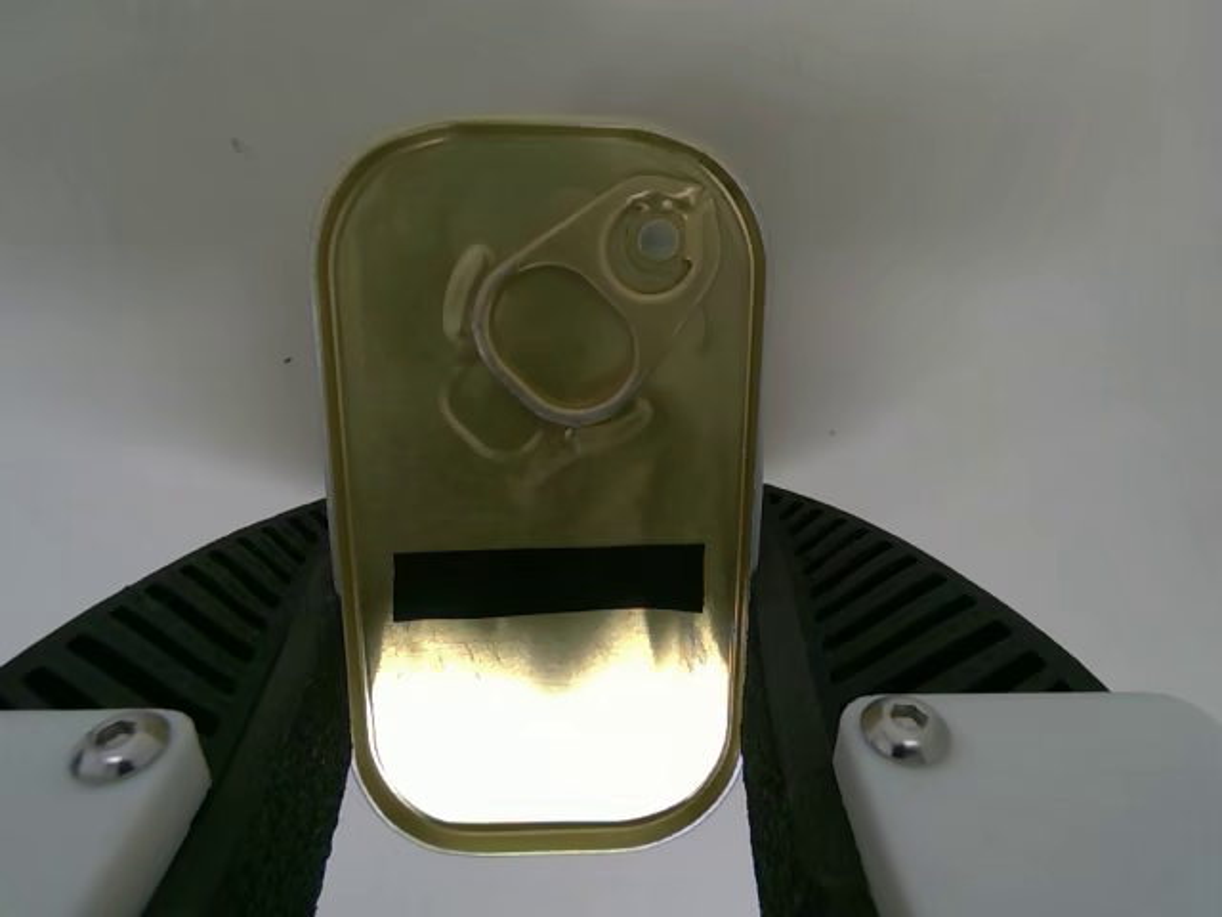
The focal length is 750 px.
viewer distance to the upright tin = 10 centimetres
breadth of the upright tin = 5 centimetres
the upright tin longest dimension = 10 centimetres
